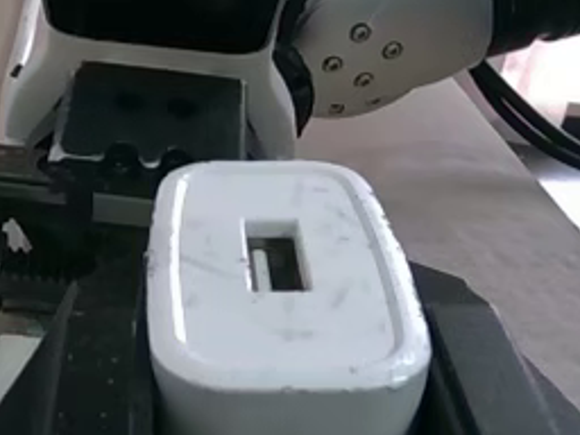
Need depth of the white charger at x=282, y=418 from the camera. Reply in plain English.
The white charger at x=282, y=418 lies at roughly 2.7 in from the camera.
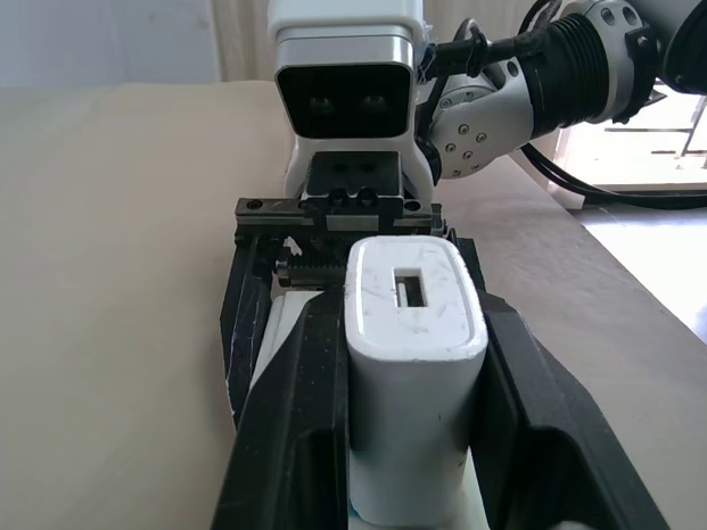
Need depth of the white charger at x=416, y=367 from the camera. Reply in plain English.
The white charger at x=416, y=367 lies at roughly 2.6 in from the camera.
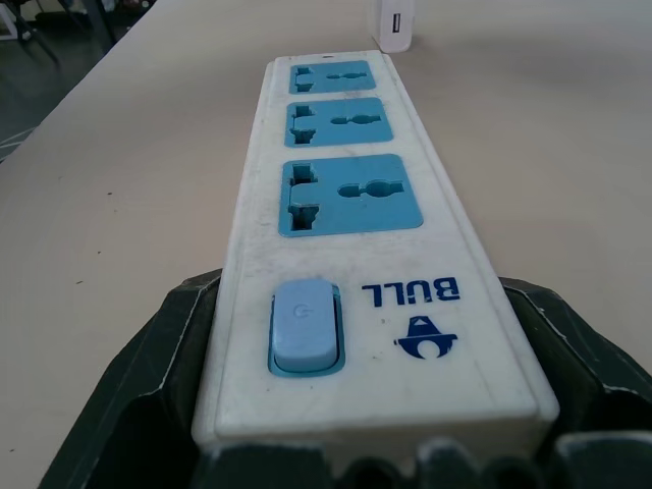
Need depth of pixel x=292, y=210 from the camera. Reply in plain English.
Pixel x=292, y=210 lies at roughly 3.9 in from the camera.
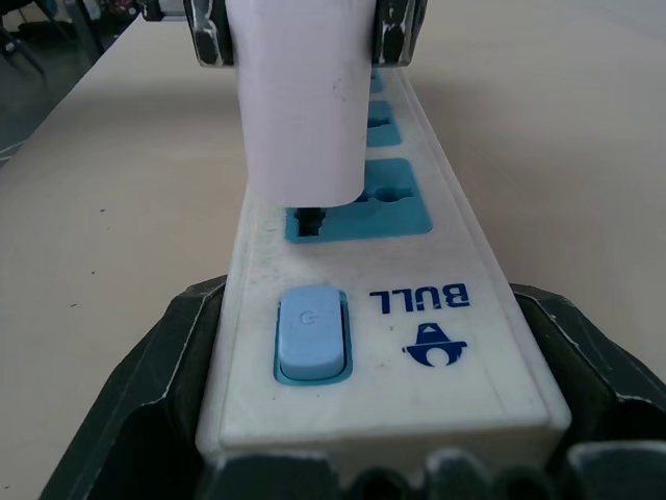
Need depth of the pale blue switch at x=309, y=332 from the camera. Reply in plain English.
The pale blue switch at x=309, y=332 lies at roughly 2.7 in from the camera.
